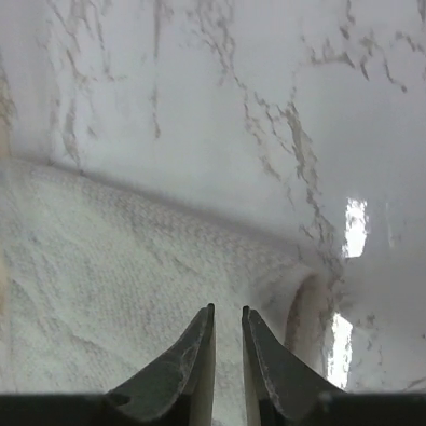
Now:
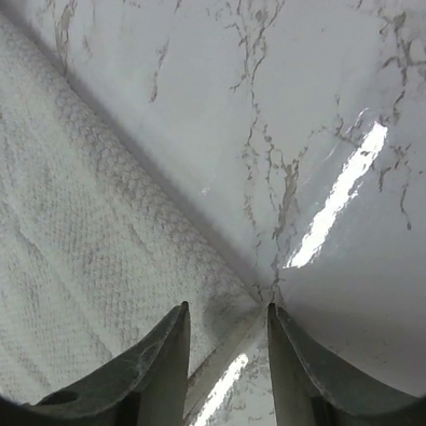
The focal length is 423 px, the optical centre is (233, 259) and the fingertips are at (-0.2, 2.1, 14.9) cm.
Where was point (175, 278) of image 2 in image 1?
[226, 280]
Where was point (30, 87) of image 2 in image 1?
[57, 195]
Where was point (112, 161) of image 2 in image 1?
[145, 212]
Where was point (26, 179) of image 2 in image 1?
[69, 282]
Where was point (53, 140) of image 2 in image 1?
[86, 230]
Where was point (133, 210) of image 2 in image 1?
[174, 239]
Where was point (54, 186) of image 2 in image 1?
[97, 273]
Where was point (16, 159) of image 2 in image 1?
[57, 268]
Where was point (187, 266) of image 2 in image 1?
[235, 260]
